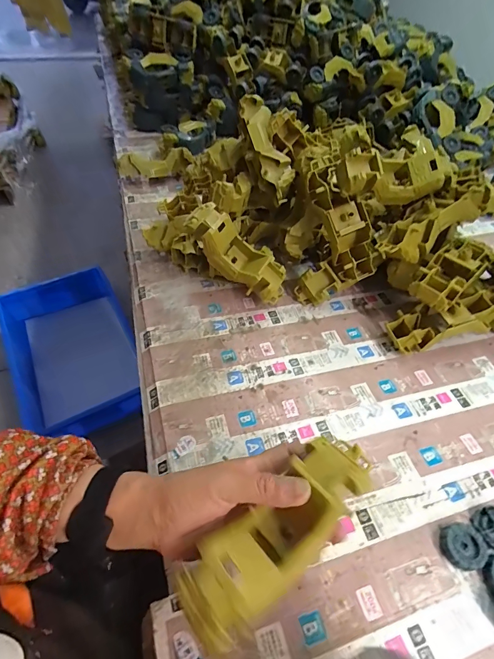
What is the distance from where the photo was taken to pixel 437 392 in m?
0.46

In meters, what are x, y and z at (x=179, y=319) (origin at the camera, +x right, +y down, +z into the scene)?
(-0.101, -0.015, 0.534)

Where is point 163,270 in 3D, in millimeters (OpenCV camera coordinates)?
(-145, -102, 615)

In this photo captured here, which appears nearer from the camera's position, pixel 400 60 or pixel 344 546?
pixel 344 546

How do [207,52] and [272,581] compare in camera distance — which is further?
[207,52]

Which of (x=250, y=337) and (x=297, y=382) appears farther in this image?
(x=250, y=337)

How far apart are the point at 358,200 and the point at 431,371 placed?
0.26 meters

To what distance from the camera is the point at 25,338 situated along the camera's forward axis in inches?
57.81

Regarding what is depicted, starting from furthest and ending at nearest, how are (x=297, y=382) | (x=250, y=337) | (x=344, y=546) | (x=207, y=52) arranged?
(x=207, y=52), (x=250, y=337), (x=297, y=382), (x=344, y=546)

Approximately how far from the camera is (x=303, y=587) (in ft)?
1.05

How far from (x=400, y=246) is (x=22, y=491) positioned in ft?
1.62

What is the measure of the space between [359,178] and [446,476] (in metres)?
0.37

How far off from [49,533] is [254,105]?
619mm

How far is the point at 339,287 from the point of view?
53.6 cm

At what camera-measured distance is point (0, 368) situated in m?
1.38

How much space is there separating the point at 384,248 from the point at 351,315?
11.2cm

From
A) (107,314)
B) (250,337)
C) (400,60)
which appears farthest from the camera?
(107,314)

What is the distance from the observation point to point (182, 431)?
414 mm

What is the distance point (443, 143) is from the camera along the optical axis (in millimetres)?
767

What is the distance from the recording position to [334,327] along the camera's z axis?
21.08 inches

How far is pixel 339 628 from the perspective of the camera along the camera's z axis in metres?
0.30

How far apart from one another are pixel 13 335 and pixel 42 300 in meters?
0.18

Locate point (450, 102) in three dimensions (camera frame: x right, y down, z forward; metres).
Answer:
(0.454, -0.506, 0.792)
